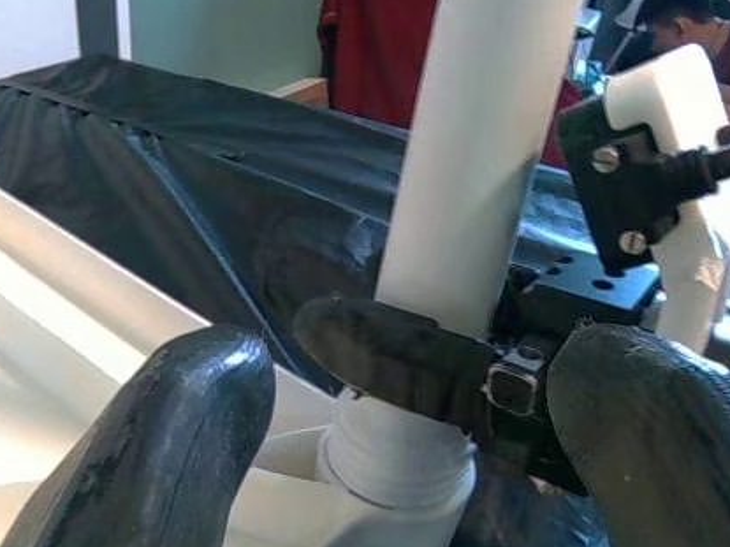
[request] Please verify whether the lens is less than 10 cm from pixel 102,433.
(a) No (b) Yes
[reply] b
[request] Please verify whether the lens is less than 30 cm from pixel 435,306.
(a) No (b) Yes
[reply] b
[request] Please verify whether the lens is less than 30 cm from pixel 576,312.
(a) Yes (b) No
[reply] a
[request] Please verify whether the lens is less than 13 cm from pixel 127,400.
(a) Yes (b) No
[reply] a
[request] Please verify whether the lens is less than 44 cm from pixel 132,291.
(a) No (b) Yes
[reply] b
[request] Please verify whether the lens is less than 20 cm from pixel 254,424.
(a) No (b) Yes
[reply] b
